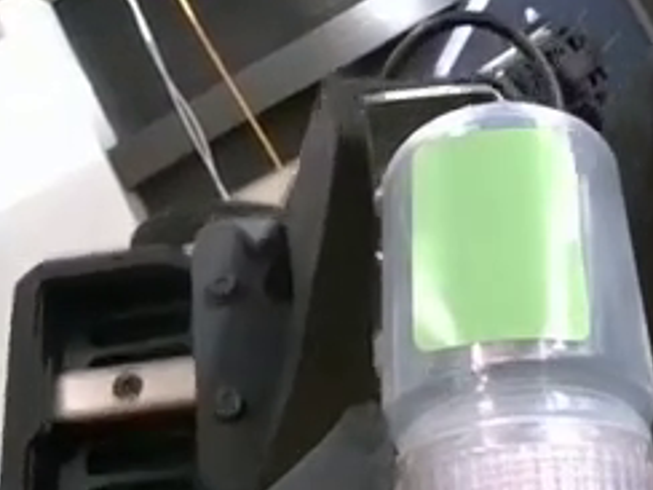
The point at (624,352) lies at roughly 0.10 m from the camera.
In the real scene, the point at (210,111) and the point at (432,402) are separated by 3.37 m, point to point.
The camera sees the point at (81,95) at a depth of 3.58 m.
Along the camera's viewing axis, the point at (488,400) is 0.10 m out.
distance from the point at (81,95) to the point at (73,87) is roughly 0.04 m
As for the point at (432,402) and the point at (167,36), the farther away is the point at (167,36).
